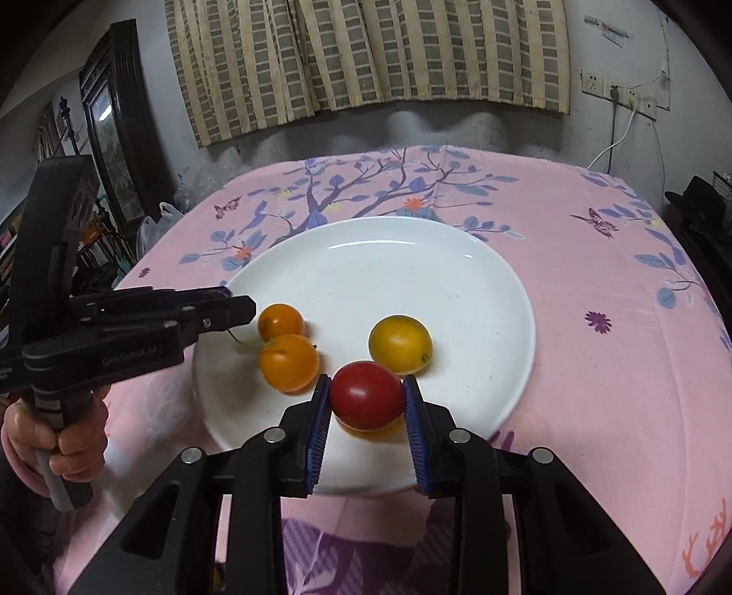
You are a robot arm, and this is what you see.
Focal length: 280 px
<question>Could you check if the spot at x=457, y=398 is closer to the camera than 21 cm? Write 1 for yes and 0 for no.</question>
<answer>1</answer>
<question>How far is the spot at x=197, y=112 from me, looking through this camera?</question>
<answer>~82.1 cm</answer>
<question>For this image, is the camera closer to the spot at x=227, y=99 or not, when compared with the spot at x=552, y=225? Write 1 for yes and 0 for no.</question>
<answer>0</answer>
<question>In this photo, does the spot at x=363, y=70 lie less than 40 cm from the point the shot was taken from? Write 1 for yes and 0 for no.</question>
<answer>0</answer>
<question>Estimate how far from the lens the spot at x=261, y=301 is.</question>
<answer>~25.6 cm</answer>
